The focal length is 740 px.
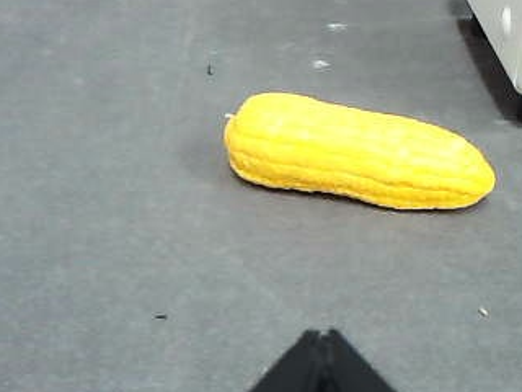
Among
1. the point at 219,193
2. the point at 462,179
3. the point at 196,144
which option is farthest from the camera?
the point at 196,144

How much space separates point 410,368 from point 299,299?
0.057m

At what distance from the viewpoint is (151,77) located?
496 millimetres

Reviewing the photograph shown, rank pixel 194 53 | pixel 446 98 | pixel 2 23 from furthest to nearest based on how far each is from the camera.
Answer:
pixel 2 23, pixel 194 53, pixel 446 98

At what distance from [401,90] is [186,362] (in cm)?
26.2

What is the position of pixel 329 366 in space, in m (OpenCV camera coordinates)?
(0.010, 0.026, 0.111)

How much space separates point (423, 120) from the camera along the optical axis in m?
0.442

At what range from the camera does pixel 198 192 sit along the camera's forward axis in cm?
38.0

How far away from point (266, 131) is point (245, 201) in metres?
0.037

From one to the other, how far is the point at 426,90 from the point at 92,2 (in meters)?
0.293

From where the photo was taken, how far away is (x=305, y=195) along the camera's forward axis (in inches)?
14.74

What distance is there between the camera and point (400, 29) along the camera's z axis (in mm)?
565

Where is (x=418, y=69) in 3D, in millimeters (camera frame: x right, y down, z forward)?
(108, -87, 503)

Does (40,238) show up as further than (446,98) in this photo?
No

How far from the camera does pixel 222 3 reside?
0.611 meters

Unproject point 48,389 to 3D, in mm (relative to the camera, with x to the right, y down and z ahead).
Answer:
(-76, 70, 274)

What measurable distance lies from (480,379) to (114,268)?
0.161 metres

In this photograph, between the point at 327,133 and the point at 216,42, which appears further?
the point at 216,42

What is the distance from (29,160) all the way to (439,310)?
233 millimetres

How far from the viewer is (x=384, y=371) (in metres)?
0.275

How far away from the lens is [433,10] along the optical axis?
23.54 inches

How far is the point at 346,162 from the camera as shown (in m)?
0.352

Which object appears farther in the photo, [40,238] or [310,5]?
[310,5]
